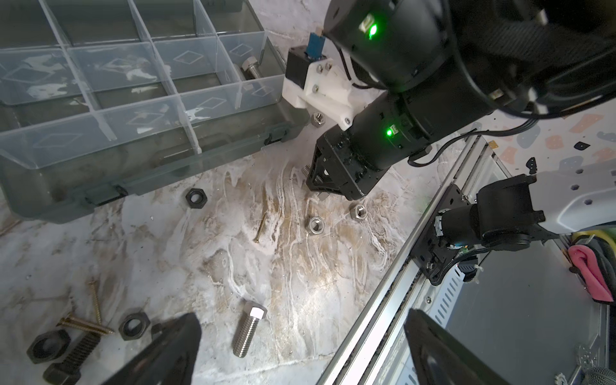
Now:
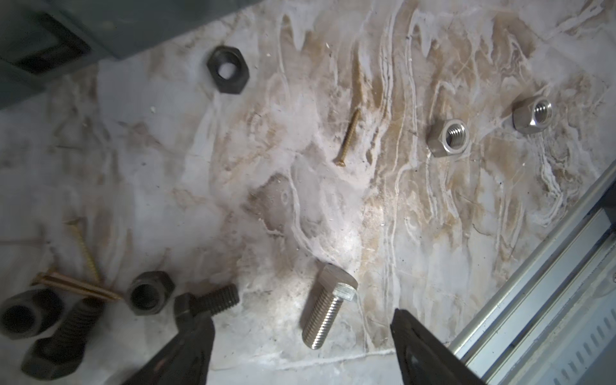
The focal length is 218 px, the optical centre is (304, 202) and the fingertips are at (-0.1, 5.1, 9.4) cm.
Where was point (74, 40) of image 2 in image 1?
[121, 190]
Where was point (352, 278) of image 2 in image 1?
[265, 309]
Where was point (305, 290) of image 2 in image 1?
[236, 320]
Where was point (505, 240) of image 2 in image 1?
[358, 281]
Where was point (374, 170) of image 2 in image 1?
[277, 244]
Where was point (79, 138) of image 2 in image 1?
[106, 235]
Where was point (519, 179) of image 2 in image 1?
[360, 245]
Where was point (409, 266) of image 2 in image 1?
[301, 300]
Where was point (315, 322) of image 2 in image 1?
[241, 338]
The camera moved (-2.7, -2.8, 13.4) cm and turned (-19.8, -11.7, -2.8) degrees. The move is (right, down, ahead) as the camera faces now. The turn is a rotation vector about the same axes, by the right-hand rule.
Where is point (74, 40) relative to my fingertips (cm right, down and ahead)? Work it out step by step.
Same point in image 1: (121, 190)
Lens distortion: small
With the camera's turn undone = (121, 190) rotated by (19.8, 11.7, 2.8) degrees = (178, 109)
Disparity in x = 178 − 74 = 104 px
Pixels from centre = 178 − 304 = -126 px
Depth = (focal length × move right − pixels from centre × move ahead) / disparity = (218 × (-2.7) − (-126) × 13.4) / 104 = (-588.6 − (-1688.4)) / 104 = 1099.8 / 104 = 10.6 cm
Right of the camera ≈ -11.2 cm
Down from the camera ≈ -7.4 cm
Offset = (right, down, depth) − fingertips = (-11.2, -7.4, 10.6) − (-0.1, 5.1, 9.4) = (-11.1, -12.5, 1.2) cm
Between the fingers? no
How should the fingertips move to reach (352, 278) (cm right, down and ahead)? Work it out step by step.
Same point in image 1: (265, 309)
Lens distortion: small, but non-square pixels can throw off triangulation
Depth ≈ 14.6 cm
Right of the camera ≈ 3.2 cm
Down from the camera ≈ 4.8 cm
Offset = (right, down, depth) − fingertips = (3.2, 4.8, 14.6) − (-0.1, 5.1, 9.4) = (3.3, -0.3, 5.2) cm
Between the fingers? no
